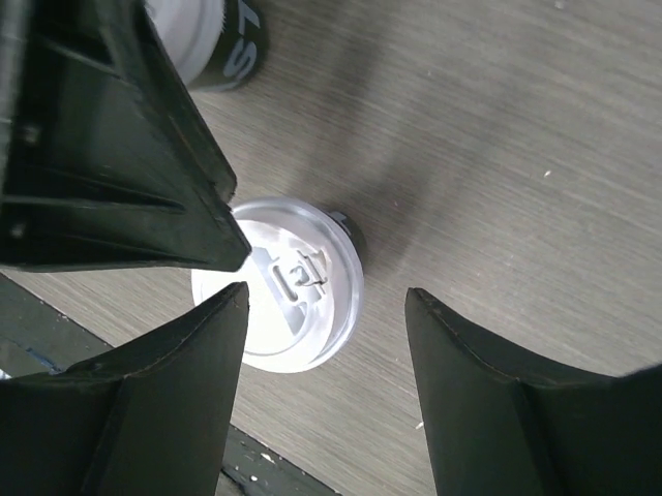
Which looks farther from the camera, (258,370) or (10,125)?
(258,370)

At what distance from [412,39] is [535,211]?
5.03 inches

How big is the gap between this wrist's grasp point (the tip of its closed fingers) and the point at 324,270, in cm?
3.1

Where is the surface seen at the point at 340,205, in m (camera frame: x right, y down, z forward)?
(0.006, -0.029, 0.278)

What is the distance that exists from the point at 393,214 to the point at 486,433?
20.4cm

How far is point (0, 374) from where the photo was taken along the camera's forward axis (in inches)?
16.18

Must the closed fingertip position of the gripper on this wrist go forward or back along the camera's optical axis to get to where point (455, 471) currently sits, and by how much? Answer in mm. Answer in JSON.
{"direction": "back", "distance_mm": 58}

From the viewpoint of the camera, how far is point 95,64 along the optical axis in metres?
0.095

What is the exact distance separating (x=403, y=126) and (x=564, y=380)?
0.216 metres

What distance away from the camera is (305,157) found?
278 millimetres

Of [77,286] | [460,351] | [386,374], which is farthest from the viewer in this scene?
[77,286]

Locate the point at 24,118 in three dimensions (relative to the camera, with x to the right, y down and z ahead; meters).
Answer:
(-0.075, -0.032, 0.098)

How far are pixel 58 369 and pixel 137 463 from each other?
0.405 metres

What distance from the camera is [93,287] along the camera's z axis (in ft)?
1.173

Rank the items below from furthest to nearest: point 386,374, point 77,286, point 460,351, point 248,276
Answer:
point 77,286
point 386,374
point 248,276
point 460,351

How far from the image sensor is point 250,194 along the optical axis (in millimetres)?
295

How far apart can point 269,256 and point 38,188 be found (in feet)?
0.332

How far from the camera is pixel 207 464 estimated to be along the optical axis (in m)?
0.103

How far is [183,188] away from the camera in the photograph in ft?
0.420

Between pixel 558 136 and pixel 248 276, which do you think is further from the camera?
pixel 558 136

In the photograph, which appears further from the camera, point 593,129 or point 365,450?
point 365,450

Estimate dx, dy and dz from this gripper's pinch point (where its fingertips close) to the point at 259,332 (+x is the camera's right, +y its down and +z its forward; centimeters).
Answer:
(-3.3, 2.4, 5.0)

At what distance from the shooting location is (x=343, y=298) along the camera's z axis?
0.597 feet

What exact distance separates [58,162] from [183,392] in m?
0.074

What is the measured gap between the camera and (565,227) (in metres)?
0.242

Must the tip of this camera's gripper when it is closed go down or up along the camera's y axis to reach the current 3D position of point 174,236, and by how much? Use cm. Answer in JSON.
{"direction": "up", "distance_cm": 2.2}

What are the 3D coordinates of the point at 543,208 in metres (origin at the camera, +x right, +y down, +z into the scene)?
(0.127, -0.024, 0.243)
